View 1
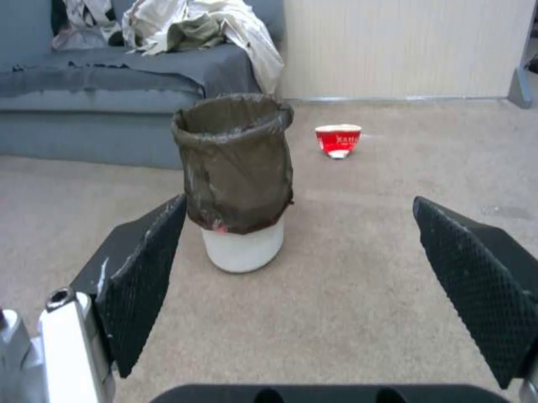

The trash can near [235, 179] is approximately 22.3 cm in width.
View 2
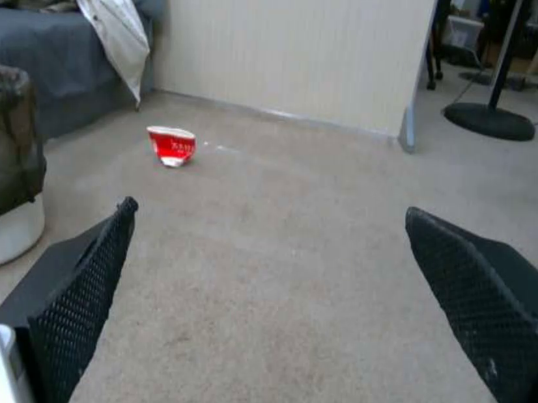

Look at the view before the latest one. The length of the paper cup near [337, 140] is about 14.0 cm.
